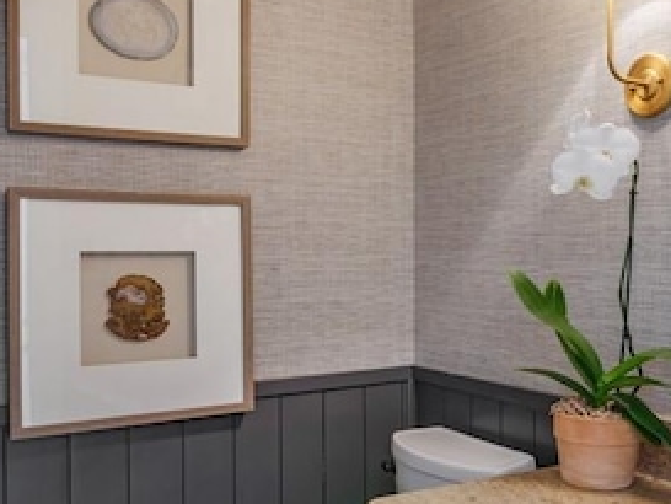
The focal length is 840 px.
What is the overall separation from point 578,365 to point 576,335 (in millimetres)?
56

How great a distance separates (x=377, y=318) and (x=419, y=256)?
0.67ft

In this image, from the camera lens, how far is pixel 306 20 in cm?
218

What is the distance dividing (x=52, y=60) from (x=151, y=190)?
337 mm

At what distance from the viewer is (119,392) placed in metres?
1.94

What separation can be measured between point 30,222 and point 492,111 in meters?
1.05

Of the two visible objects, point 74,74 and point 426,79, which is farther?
point 426,79

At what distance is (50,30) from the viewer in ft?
6.18

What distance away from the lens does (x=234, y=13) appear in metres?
2.06

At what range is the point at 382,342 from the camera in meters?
2.28

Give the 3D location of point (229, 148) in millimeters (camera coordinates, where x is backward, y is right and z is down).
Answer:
(-2072, -243, -247)

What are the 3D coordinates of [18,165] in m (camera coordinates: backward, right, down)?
(-1.88, -0.65, -0.18)

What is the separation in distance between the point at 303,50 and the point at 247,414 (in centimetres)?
92

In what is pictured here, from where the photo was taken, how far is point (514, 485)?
1528 mm

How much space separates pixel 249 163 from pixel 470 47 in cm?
62

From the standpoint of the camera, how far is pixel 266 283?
7.01 ft

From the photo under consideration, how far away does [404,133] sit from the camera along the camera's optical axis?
2317mm

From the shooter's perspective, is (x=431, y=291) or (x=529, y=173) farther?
(x=431, y=291)

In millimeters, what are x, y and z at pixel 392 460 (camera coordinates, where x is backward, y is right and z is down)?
(-2242, 156, 557)

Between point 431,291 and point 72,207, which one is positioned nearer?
point 72,207

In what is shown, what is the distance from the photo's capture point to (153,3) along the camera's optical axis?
1.99 meters
